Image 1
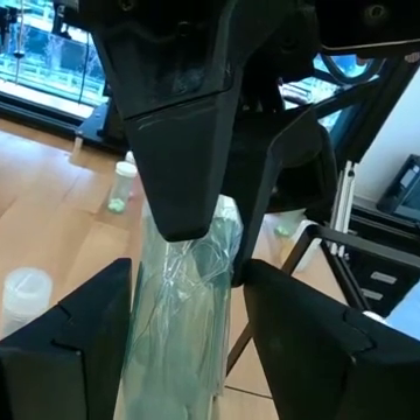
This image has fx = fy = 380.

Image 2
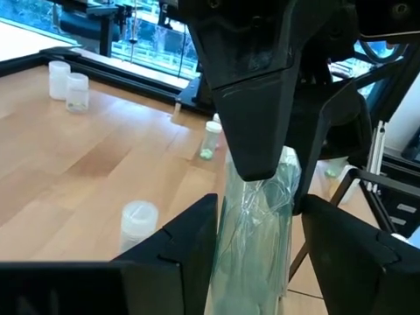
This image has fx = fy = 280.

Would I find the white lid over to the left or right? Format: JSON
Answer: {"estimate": "left"}
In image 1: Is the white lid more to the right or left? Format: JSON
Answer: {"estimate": "left"}
